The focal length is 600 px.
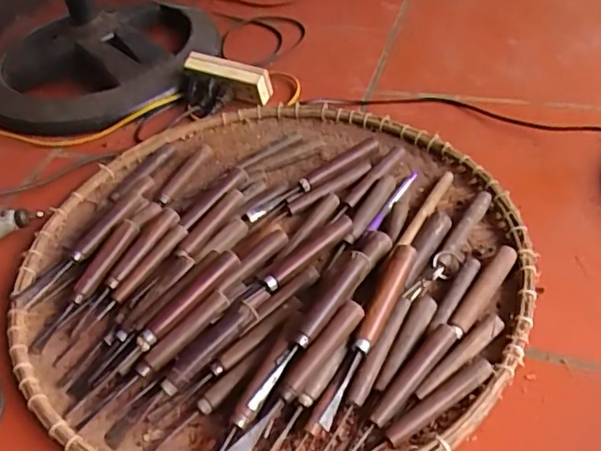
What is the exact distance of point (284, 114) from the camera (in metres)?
0.824

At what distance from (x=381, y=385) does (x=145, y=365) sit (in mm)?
212

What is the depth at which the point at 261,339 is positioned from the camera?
55.9 cm

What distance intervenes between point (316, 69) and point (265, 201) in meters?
0.558

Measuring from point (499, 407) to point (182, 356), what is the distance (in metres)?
0.282

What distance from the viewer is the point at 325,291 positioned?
1.795 feet

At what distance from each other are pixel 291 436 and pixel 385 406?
82 mm

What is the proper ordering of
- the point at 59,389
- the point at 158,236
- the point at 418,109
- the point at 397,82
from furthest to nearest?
the point at 397,82, the point at 418,109, the point at 158,236, the point at 59,389

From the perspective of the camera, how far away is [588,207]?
26.35 inches

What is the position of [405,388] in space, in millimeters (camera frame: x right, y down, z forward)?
(90, 139, 509)

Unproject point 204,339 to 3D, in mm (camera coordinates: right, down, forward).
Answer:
(-89, 105, 553)

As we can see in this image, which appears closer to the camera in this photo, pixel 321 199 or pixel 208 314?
pixel 208 314

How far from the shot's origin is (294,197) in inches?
27.62

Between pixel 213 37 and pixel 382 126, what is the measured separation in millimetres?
406

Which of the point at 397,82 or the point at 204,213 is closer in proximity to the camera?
the point at 204,213

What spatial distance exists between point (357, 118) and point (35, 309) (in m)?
0.457

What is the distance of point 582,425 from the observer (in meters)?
0.494

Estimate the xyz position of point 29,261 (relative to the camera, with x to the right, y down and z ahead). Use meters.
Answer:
(-0.300, 0.040, 0.659)

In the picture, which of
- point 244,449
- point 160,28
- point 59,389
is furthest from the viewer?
point 160,28

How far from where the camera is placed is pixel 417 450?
1.539 feet

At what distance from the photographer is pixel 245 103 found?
883 millimetres

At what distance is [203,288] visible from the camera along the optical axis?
0.572 m

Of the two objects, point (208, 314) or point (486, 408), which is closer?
point (486, 408)
